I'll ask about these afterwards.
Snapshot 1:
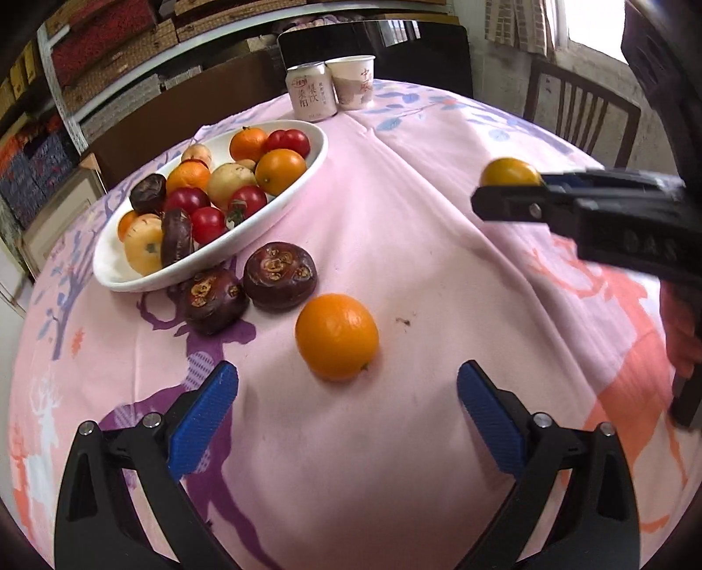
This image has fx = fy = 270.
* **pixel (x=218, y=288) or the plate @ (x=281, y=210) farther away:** plate @ (x=281, y=210)
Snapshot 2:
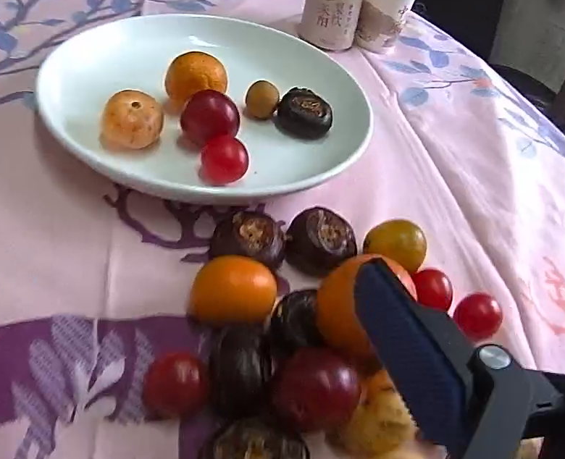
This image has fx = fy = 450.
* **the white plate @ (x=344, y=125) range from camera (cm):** 33.7
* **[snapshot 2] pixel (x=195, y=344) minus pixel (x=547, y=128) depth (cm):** -22.1
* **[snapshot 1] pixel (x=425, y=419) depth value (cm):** 10.3
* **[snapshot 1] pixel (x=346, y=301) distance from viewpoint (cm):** 11.2
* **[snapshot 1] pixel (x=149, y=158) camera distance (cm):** 76.8
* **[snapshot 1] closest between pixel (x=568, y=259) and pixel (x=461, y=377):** pixel (x=461, y=377)
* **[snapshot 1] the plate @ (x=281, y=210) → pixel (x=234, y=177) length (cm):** 5.7
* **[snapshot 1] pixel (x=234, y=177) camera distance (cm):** 17.9
